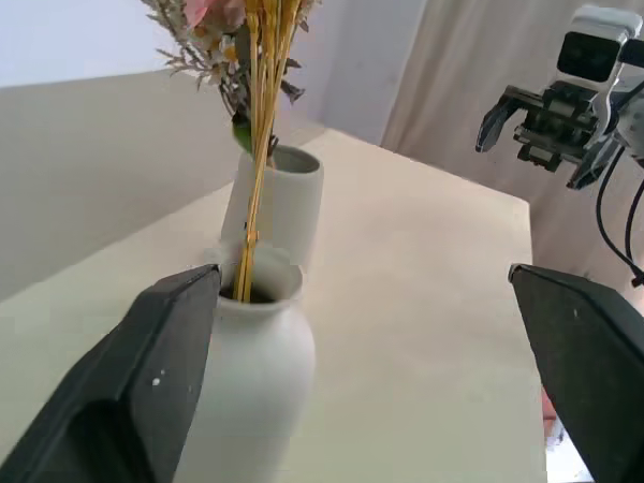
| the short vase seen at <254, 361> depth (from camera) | 16.0 centimetres |
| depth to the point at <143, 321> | 6.9 centimetres |
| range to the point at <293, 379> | 17.1 centimetres |
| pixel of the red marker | no red marker visible |
